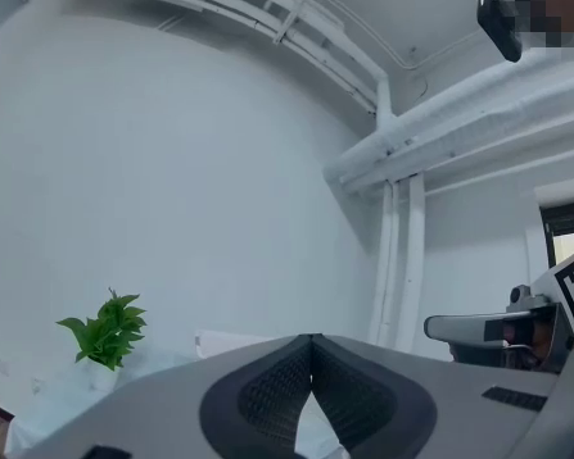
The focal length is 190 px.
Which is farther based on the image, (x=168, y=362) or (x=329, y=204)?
(x=329, y=204)

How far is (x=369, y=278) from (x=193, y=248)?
4.063ft

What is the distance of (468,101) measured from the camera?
20.34 inches

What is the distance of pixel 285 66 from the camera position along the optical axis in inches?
56.01

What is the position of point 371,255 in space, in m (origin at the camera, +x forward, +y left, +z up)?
(1.436, -0.672, -0.208)

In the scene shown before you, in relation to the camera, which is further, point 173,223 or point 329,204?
point 329,204

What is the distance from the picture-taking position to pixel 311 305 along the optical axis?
1123 mm

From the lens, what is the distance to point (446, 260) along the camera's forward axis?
873 mm

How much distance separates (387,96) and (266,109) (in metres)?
0.819

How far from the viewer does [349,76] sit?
122.4 centimetres

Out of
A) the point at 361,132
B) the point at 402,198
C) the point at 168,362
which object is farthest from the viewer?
the point at 361,132

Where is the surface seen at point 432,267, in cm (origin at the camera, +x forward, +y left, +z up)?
(93.4, -84.4, -21.7)

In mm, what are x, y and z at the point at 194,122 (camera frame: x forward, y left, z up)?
(996, 535, 612)

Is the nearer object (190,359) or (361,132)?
(190,359)

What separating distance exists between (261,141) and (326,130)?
0.630 metres

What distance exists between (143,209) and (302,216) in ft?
2.855

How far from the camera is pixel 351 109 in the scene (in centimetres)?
172.2

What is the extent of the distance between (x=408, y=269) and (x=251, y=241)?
84.8 centimetres

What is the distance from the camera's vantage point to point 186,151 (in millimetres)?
952

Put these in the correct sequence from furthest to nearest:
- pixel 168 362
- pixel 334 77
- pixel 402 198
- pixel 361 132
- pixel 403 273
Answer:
pixel 361 132, pixel 334 77, pixel 402 198, pixel 403 273, pixel 168 362

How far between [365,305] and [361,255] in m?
0.391

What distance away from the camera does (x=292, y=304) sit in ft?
3.496

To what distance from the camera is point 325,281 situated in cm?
120.3
